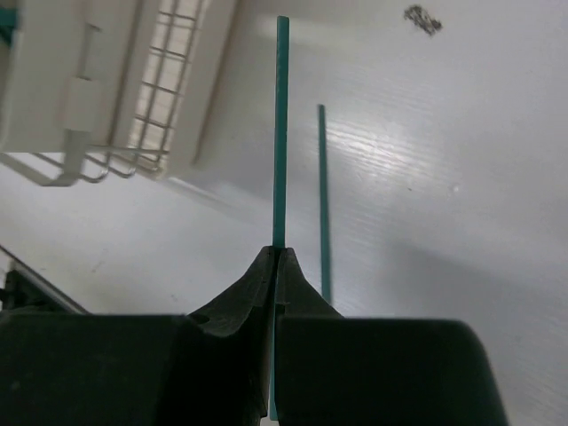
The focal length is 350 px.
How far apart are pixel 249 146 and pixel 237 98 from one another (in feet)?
0.153

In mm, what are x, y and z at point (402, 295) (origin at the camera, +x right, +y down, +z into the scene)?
(84, 64, 262)

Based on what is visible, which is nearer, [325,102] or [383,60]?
[383,60]

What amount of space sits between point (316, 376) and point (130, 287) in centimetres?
41.9

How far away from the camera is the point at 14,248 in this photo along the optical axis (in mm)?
504

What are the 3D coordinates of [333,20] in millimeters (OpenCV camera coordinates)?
(33, -151, 276)

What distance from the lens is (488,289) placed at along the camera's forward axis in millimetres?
236

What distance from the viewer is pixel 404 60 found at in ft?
0.833

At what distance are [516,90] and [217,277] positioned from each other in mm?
286

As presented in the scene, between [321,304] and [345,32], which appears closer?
[321,304]

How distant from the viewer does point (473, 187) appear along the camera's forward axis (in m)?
0.238

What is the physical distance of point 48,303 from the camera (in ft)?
1.507

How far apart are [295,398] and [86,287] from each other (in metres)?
0.486

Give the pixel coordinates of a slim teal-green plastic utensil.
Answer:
(280, 133)

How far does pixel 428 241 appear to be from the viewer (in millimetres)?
253

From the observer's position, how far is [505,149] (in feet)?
0.749

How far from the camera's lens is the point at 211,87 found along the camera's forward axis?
0.311 metres

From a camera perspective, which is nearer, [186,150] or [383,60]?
[383,60]
